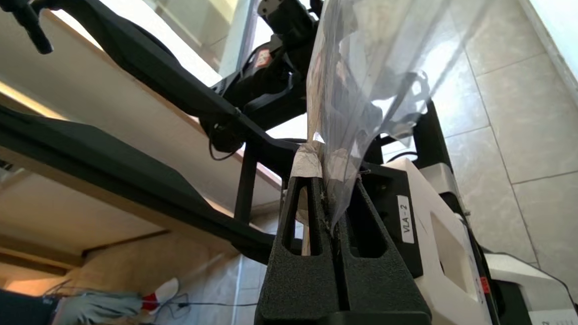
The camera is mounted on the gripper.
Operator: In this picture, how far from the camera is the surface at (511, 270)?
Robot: 0.881 m.
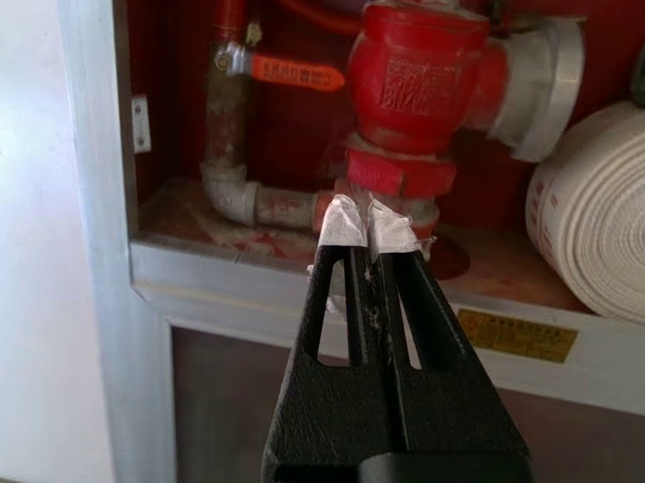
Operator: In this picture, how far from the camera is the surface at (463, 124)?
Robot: 0.357 m.
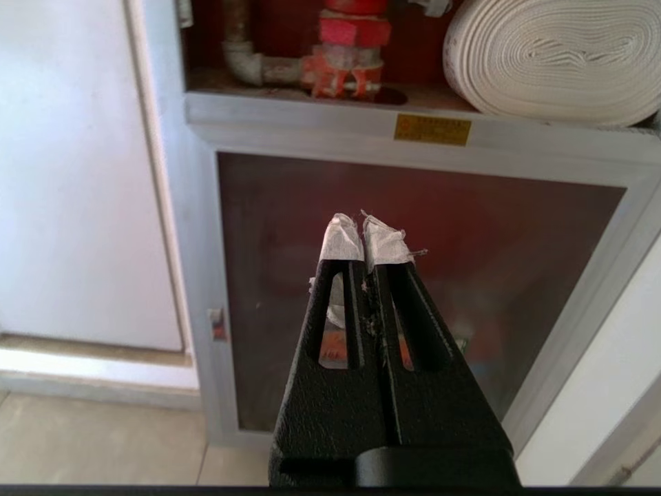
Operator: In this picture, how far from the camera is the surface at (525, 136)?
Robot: 0.534 m.
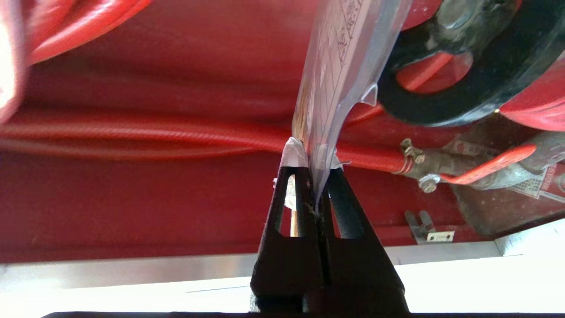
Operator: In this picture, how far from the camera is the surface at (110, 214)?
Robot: 0.249 m.
